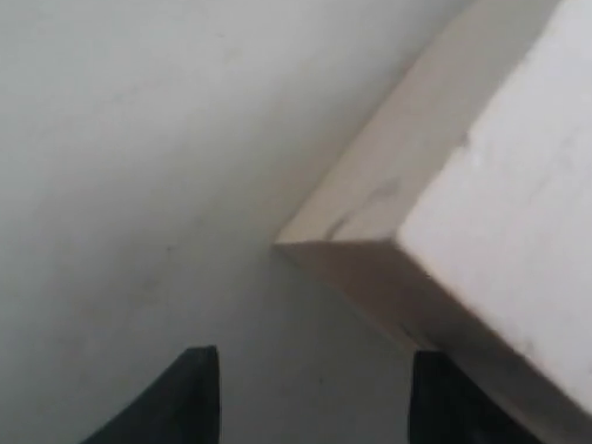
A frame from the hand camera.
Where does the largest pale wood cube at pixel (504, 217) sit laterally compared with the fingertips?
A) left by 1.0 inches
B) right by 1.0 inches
B
